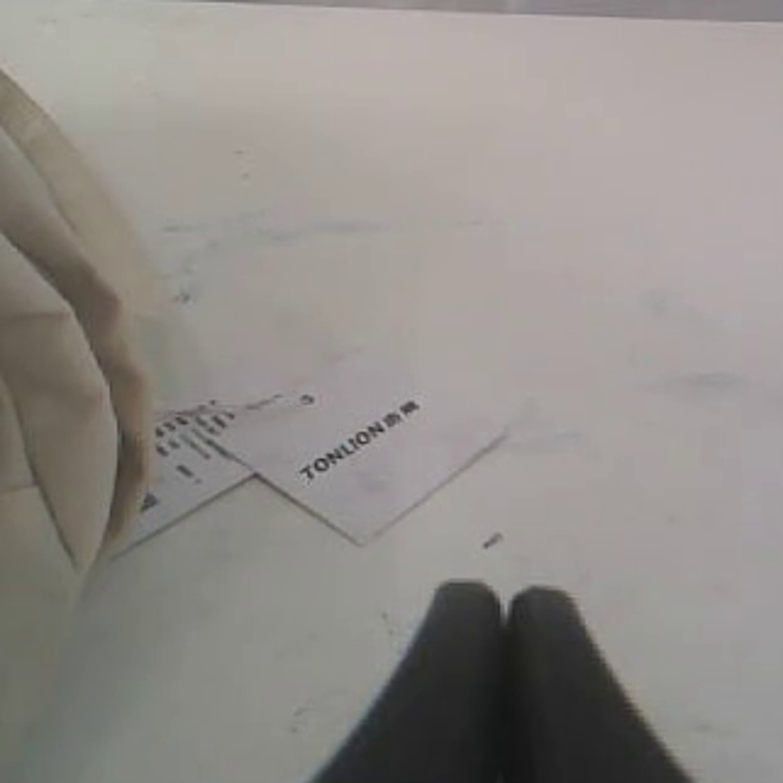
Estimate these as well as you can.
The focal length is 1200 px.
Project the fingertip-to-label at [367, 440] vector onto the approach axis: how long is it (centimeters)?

Approx. 25.1 cm.

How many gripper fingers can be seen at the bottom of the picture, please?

There are two gripper fingers.

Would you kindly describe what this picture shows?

A gripper is held over a scuffed white surface where two printed paper tags lie overlapping beside some folded beige fabric.

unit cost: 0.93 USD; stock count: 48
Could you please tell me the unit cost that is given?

0.93 USD

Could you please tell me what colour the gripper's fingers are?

Dark grey or black

